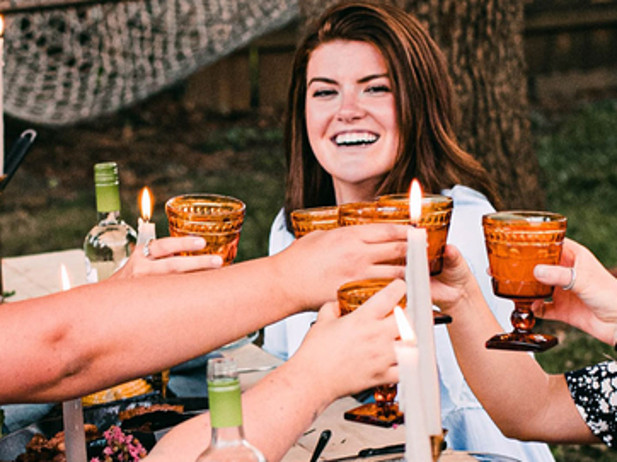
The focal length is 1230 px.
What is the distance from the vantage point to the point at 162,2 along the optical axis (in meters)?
8.15

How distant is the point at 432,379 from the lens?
1208 millimetres

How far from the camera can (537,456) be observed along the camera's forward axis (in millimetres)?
2806

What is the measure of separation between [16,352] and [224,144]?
7.80m

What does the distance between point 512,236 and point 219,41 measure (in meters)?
6.20

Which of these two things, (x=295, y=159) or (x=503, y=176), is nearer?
(x=295, y=159)

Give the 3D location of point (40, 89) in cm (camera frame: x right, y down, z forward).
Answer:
(-167, -88, 773)

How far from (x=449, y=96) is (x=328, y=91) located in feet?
1.02

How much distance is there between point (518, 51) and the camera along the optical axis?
510 cm

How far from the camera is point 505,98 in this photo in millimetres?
5035

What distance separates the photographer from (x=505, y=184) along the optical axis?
16.4 ft

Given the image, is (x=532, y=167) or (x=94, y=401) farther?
(x=532, y=167)

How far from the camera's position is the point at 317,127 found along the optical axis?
10.4ft

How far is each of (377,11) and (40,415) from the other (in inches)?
56.1

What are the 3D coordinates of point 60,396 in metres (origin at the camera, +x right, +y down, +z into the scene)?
(-0.40, 0.27, 1.97)

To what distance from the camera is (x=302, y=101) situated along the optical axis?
3299 mm

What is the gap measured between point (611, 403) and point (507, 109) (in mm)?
2761

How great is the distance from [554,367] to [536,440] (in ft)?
8.91

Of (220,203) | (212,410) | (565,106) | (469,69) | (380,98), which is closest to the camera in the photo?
(212,410)

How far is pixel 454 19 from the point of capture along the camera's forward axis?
489cm

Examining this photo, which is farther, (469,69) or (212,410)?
(469,69)

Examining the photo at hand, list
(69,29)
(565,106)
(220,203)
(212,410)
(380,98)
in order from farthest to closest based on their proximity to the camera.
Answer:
(565,106) > (69,29) > (380,98) > (220,203) > (212,410)

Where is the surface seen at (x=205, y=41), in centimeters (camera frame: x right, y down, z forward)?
(-66, -121, 794)
